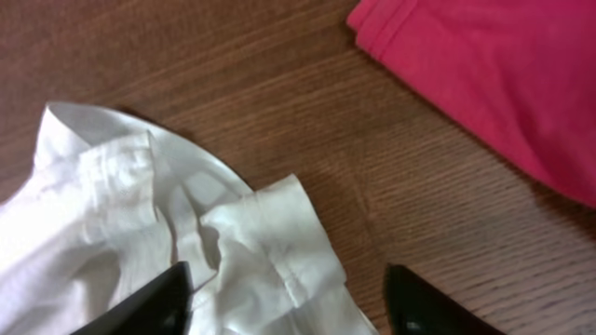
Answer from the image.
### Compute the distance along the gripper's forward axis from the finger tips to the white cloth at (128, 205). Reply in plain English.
Close to 41 millimeters.

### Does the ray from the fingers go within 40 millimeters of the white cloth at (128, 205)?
Nope.

